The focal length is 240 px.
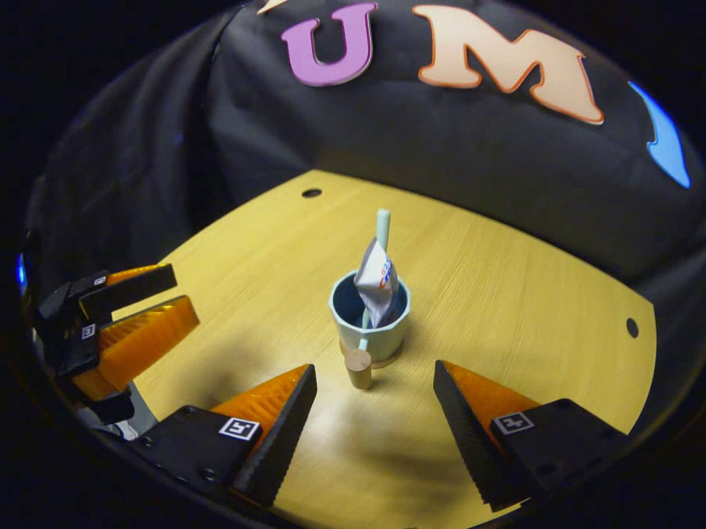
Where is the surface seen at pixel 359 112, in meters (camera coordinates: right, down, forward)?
(0.007, -0.393, 0.435)

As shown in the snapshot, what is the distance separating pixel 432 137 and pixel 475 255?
292mm

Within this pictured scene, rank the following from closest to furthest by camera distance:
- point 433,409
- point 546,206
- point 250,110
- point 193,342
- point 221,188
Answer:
1. point 433,409
2. point 193,342
3. point 546,206
4. point 250,110
5. point 221,188

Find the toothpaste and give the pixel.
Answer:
(376, 283)

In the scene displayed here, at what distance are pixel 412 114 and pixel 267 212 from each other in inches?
17.18

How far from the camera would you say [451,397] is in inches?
4.04

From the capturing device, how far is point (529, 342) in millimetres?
257

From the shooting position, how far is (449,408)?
4.03 inches

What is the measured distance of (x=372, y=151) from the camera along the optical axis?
20.26 inches

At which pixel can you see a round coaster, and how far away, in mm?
(383, 362), 263 mm

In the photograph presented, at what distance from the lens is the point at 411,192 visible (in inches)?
22.66

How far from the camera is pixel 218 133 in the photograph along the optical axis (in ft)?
1.825

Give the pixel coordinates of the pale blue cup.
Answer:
(370,327)

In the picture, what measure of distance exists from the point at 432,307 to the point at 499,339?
0.382 feet

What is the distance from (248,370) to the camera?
275 millimetres

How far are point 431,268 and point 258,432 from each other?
0.370m

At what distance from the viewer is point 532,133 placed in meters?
0.270

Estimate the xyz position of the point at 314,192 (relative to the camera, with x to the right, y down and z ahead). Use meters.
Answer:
(-0.111, -0.230, 0.631)

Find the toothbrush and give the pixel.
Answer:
(382, 224)

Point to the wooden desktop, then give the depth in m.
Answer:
[526,308], 0.299 m

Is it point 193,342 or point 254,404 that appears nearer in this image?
point 254,404

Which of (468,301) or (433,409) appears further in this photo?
(468,301)
